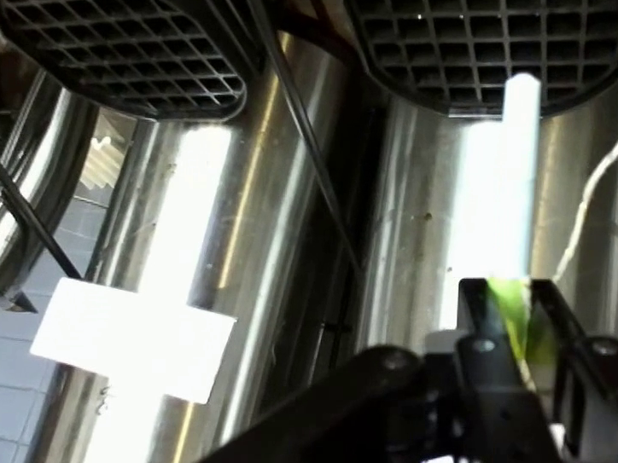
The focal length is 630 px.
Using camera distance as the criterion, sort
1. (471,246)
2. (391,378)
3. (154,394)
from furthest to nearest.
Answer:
(154,394)
(471,246)
(391,378)

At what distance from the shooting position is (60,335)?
33.8 cm

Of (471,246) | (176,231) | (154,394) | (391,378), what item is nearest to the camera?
(391,378)

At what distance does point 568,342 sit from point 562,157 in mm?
179

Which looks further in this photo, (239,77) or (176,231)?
(176,231)

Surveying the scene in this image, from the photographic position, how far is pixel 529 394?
0.100 m

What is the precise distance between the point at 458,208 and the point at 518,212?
0.116m

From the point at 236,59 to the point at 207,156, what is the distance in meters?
0.076

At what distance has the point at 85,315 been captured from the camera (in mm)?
338

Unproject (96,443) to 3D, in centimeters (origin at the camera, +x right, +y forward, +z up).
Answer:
(-9.9, 31.0, -10.1)

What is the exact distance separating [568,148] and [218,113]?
0.176m

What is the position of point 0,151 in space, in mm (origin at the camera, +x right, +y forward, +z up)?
(-184, 414, 48)

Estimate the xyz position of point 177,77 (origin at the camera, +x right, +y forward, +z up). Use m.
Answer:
(-0.061, 0.313, 0.073)

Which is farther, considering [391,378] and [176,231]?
[176,231]

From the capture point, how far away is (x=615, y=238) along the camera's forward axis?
0.288 meters

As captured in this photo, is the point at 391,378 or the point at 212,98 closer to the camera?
the point at 391,378

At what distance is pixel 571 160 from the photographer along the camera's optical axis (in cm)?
28.5

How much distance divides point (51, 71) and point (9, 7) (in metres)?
0.039

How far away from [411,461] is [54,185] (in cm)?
36.7

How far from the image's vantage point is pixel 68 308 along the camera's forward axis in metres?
0.344

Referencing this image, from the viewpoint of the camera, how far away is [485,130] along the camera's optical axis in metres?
0.278

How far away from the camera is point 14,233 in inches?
15.37

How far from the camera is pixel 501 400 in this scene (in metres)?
0.097
